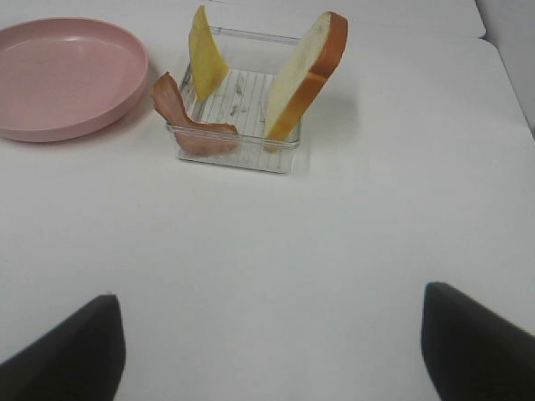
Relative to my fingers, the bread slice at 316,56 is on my right.
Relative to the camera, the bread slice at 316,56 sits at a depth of 16.5 in.
